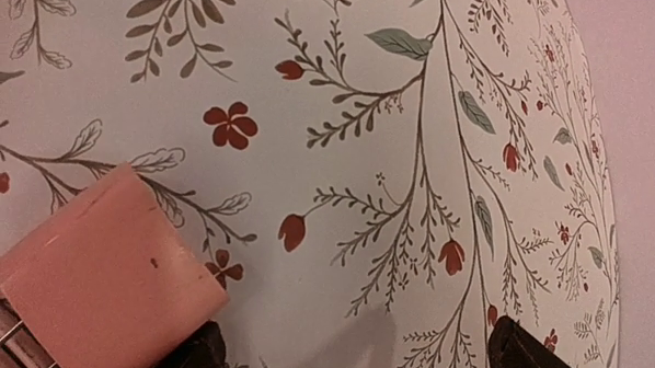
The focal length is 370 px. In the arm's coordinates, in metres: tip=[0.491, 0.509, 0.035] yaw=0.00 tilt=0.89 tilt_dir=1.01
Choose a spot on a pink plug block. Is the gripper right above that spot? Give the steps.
Pink plug block: pixel (105, 284)
Spot straight below the gripper: (315, 328)
Gap right in the picture ≈ -0.063 m
Gap up in the picture ≈ 0.017 m
Picture right, in the arm's axes = (cos(yaw), sin(yaw)) = (cos(0.00), sin(0.00)) = (1.000, 0.000)
Picture up, in the arm's axes = (-sin(yaw), cos(yaw)) = (0.000, 1.000)
Move = gap right × picture right + gap up × picture up = -0.063 × (1.000, 0.000) + 0.017 × (0.000, 1.000) = (-0.063, 0.017) m
Goal = tip + move = (0.491, 0.509) + (-0.063, 0.017) = (0.428, 0.526) m
Length of the move = √((-0.063)² + 0.017²) = 0.065 m
Lined up (within 0.02 m)? 0.065 ≥ 0.02, so no
